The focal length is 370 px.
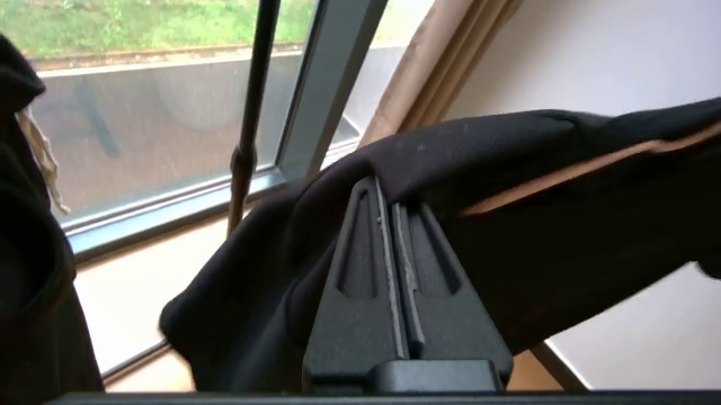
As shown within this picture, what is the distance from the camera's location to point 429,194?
0.124 m

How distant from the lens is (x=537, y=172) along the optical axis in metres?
0.136
